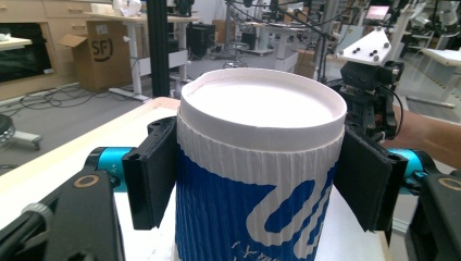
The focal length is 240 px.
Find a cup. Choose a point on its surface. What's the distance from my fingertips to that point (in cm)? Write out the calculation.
Where the fingertips would meet: at (250, 145), depth ~ 11.4 cm
Cup: at (261, 184), depth ~ 7.2 cm
Forward = object depth - fingertip depth = 7.2 - 11.4 = -4.2 cm
Right of the fingertips ~ 0.0 cm
Down from the fingertips ~ 0.9 cm
Total distance = sqrt(forward**2 + right**2 + down**2) = sqrt((-4.2)**2 + 0.0**2 + 0.9**2) = 4.3 cm
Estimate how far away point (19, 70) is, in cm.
212.5
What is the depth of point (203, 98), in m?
0.09
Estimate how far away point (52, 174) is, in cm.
37.1
